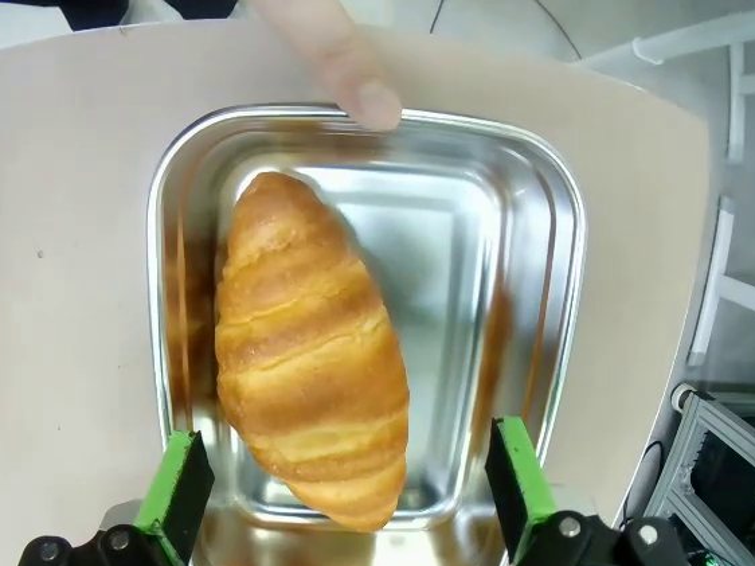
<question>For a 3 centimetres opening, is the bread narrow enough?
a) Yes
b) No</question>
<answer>b) No</answer>
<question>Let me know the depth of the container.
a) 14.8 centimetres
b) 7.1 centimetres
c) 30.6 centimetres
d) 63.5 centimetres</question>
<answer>a) 14.8 centimetres</answer>
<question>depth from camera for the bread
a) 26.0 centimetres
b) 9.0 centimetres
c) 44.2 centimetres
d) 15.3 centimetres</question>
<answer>d) 15.3 centimetres</answer>
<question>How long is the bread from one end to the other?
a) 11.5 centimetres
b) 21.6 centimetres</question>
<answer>a) 11.5 centimetres</answer>
